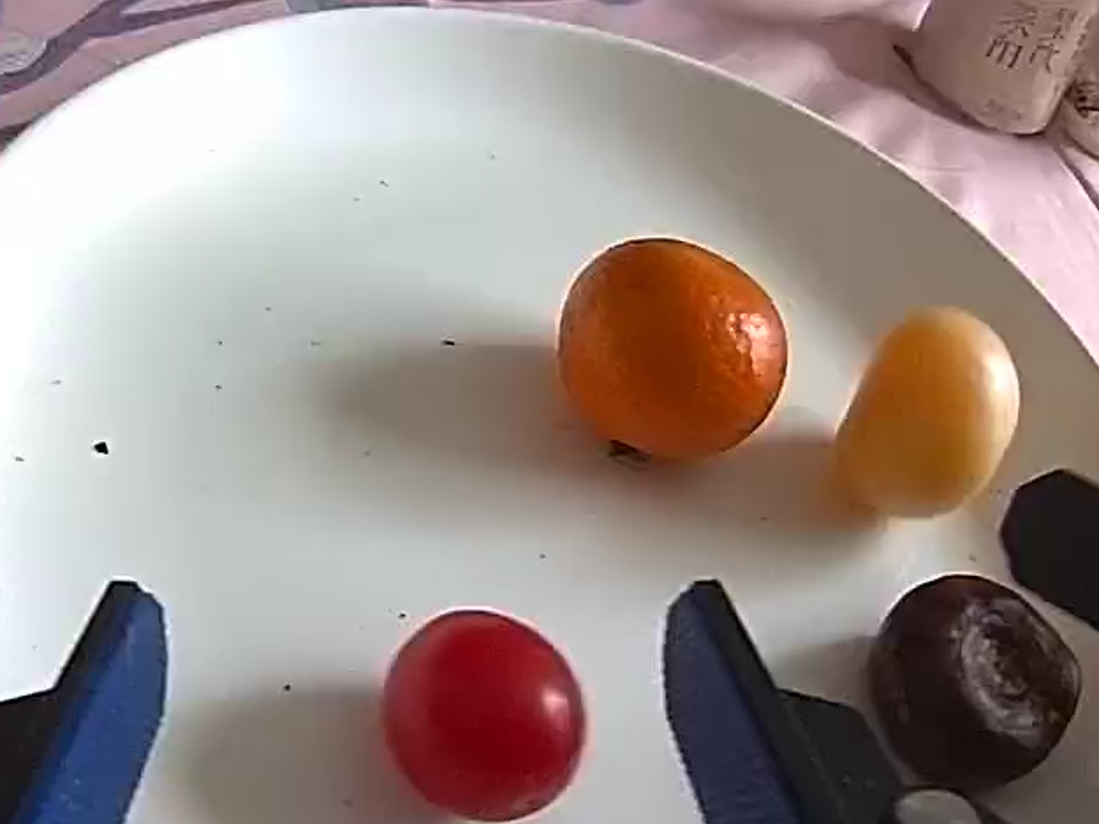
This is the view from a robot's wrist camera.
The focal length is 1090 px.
Q: Width across the small red fruit at x=479, y=692, please.
A) 1.6 cm
B) 2.8 cm
A: B) 2.8 cm
Q: Between the white plate and the small red fruit at x=479, y=692, what's closest to the camera?
A) the white plate
B) the small red fruit
A: B) the small red fruit
Q: Camera-to-dark brown fruit at x=969, y=669 range?
A) 33.7 cm
B) 16.0 cm
C) 149.0 cm
D) 70.8 cm
A: B) 16.0 cm
